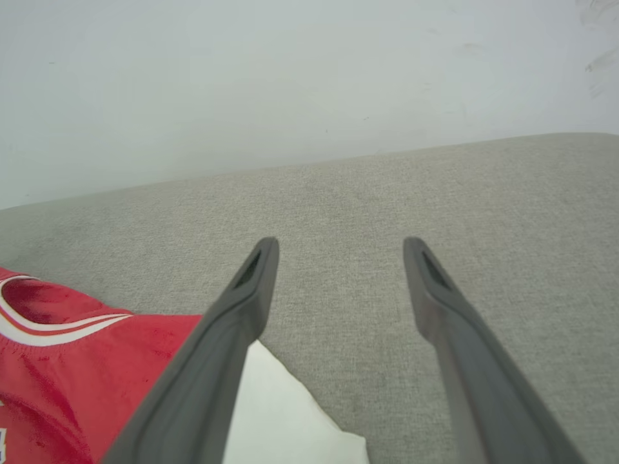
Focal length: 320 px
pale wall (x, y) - x=182, y=97
